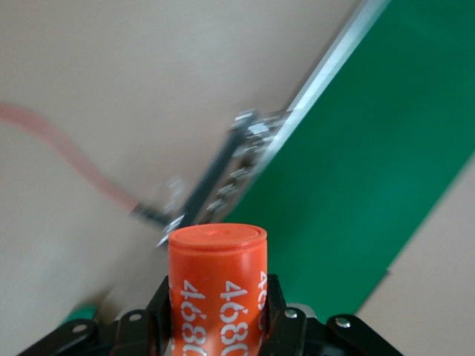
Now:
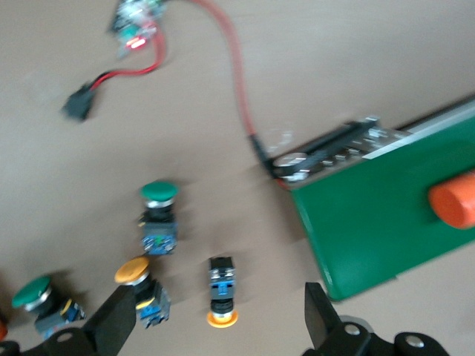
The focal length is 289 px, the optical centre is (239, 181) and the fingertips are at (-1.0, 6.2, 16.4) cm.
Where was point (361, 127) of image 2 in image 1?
[239, 131]
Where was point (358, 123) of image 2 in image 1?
[234, 129]
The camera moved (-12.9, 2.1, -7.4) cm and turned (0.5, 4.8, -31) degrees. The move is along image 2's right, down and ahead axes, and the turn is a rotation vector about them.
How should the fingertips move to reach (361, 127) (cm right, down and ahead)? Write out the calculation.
In image 1: (239, 131)
Lens distortion: small
Corrected for the turn = (239, 131) rotated by (-0.5, -4.8, 31) degrees = (241, 134)
Disparity in x = 241 − 361 = -120 px
Pixels from centre = 241 − 239 = 2 px
Depth = (focal length × move right − pixels from centre × move ahead) ÷ disparity = (289 × (-12.9) − 2 × (-7.4)) ÷ (-120) = (-3728.1 − (-14.8)) ÷ (-120) = -3713.3 ÷ (-120) = 30.9 cm
Right of the camera = (x − centre x) × depth ÷ focal length = (361 − 239) × 30.9 ÷ 289 = 13.0 cm
Down from the camera = (y − centre y) × depth ÷ focal length = (127 − 181) × 30.9 ÷ 289 = -5.8 cm
Offset = (right, down, depth) − fingertips = (13.0, -5.8, 30.9) − (-1.0, 6.2, 16.4) = (14.0, -12.0, 14.5) cm
Would the fingertips close on that exact spot? no
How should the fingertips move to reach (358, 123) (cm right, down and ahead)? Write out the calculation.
In image 1: (234, 129)
Lens distortion: small
Corrected for the turn = (234, 129) rotated by (-0.5, -4.8, 31) degrees = (238, 130)
Disparity in x = 238 − 358 = -120 px
Pixels from centre = 238 − 239 = -1 px
Depth = (focal length × move right − pixels from centre × move ahead) ÷ disparity = (289 × (-12.9) − (-1) × (-7.4)) ÷ (-120) = (-3728.1 − 7.4) ÷ (-120) = -3735.5 ÷ (-120) = 31.1 cm
Right of the camera = (x − centre x) × depth ÷ focal length = (358 − 239) × 31.1 ÷ 289 = 12.8 cm
Down from the camera = (y − centre y) × depth ÷ focal length = (123 − 181) × 31.1 ÷ 289 = -6.2 cm
Offset = (right, down, depth) − fingertips = (12.8, -6.2, 31.1) − (-1.0, 6.2, 16.4) = (13.8, -12.4, 14.7) cm
Would the fingertips close on that exact spot? no
